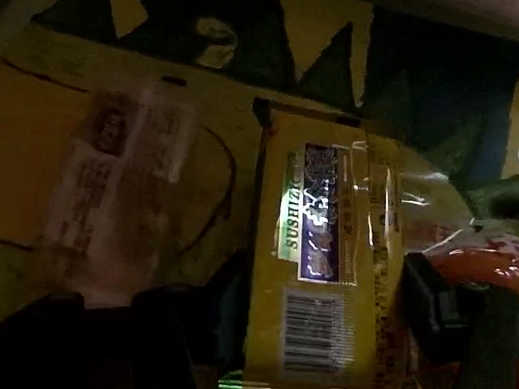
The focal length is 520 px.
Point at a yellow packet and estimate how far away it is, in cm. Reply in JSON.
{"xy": [326, 334], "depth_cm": 12.0}
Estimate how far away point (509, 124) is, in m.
0.269
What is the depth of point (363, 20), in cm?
27.3
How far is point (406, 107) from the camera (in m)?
0.256
